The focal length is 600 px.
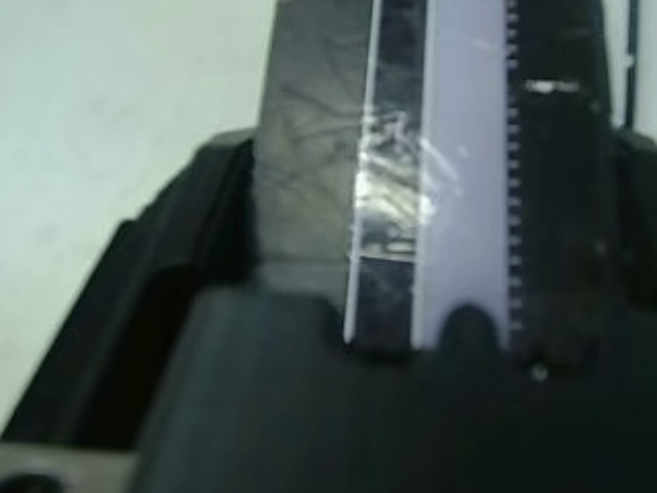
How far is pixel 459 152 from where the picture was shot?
94 millimetres

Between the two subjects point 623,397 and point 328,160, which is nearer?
point 623,397

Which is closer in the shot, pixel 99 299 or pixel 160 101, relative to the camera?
pixel 99 299

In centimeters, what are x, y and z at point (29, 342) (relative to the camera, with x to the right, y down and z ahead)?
(-5.8, 1.9, 13.3)

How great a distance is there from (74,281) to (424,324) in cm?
8.5

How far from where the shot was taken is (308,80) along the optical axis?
104 mm

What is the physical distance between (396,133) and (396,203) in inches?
0.50

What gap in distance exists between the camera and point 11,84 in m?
0.156

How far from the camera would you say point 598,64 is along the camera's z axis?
0.097 meters

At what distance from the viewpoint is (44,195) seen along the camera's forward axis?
0.146 metres

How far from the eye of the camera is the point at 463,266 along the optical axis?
0.087 meters

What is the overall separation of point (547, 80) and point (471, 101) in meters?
0.014

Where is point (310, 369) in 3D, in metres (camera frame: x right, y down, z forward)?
(-0.001, 0.011, 0.054)

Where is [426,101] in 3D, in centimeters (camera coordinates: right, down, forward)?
(1.6, -2.4, 9.8)

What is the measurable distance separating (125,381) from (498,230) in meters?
0.053

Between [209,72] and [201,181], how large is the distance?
0.072 meters

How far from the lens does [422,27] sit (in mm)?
103

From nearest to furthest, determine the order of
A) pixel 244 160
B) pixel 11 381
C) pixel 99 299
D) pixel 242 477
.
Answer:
1. pixel 242 477
2. pixel 99 299
3. pixel 244 160
4. pixel 11 381

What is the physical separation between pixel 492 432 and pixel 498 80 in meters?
0.067

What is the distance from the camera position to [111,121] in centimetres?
15.3

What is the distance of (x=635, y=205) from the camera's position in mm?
86

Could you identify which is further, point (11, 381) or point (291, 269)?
point (11, 381)

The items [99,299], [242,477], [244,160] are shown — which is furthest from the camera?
[244,160]
